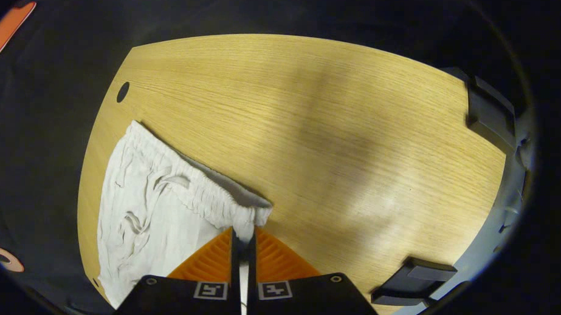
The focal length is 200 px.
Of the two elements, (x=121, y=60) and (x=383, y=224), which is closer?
(x=383, y=224)

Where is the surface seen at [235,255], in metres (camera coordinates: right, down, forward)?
(-0.023, 0.067, 0.100)

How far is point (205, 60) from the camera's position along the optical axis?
221mm

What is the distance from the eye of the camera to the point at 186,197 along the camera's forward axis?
0.563 ft

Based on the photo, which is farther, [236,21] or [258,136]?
[236,21]

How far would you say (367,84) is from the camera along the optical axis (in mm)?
155

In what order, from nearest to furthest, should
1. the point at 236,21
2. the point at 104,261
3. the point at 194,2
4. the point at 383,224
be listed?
the point at 383,224, the point at 104,261, the point at 194,2, the point at 236,21

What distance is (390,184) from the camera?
13.7 cm

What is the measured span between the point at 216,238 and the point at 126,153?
230mm

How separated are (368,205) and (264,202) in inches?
3.40

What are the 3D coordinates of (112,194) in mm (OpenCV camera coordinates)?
(-280, 80, 235)

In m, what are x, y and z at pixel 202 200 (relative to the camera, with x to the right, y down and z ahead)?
(-0.069, 0.046, 0.164)

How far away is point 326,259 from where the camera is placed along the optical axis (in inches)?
5.51

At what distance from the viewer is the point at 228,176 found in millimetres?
181

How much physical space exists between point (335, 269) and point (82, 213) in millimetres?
608

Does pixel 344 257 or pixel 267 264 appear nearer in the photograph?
pixel 267 264

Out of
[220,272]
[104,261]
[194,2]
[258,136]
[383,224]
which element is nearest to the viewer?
[220,272]

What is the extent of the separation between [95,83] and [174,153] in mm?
400

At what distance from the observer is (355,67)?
16.0cm

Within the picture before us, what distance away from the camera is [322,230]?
0.147m

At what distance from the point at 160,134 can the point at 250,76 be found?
0.148 metres

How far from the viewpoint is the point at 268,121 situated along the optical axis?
17.9 centimetres

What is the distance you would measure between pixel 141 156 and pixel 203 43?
216mm
